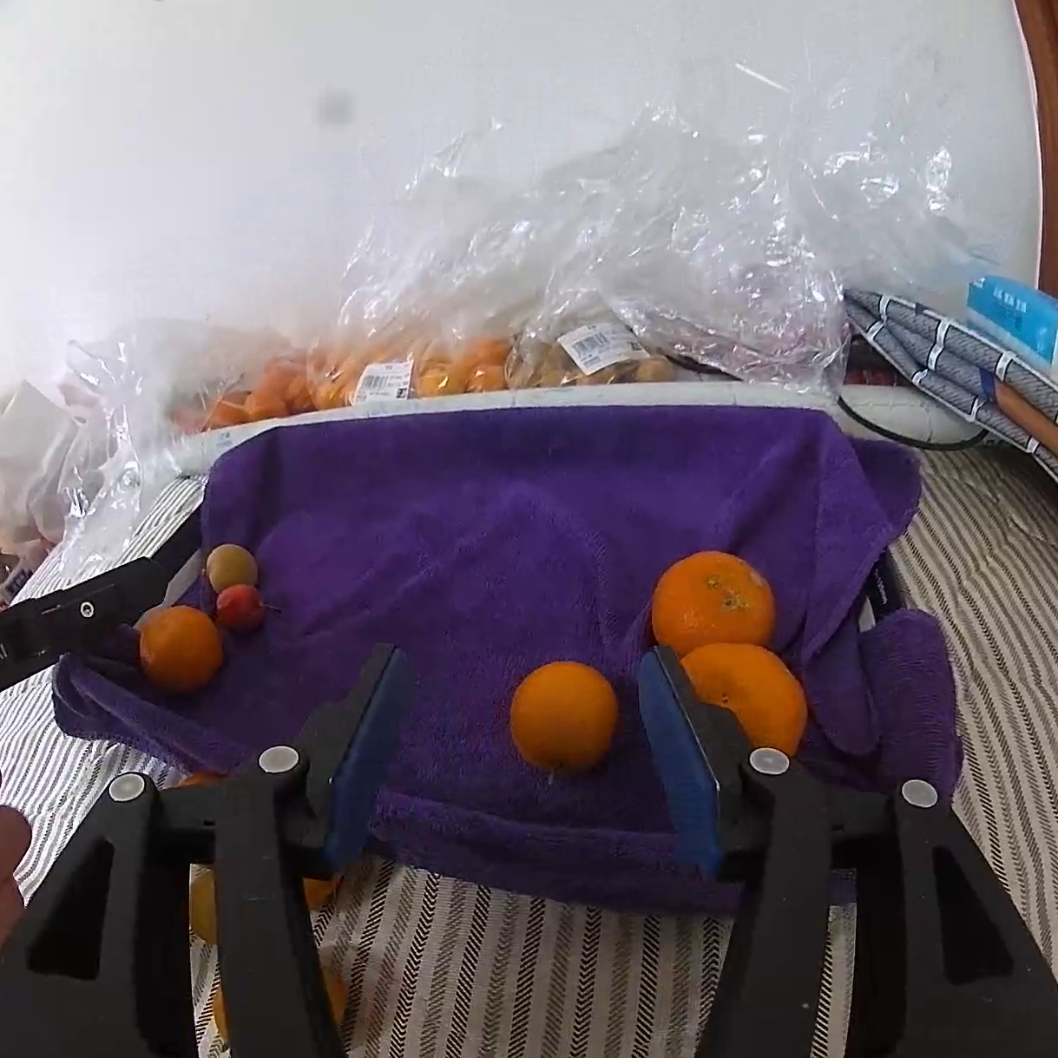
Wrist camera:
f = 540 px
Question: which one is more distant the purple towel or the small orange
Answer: the purple towel

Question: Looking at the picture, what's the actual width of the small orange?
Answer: approx. 3.1 cm

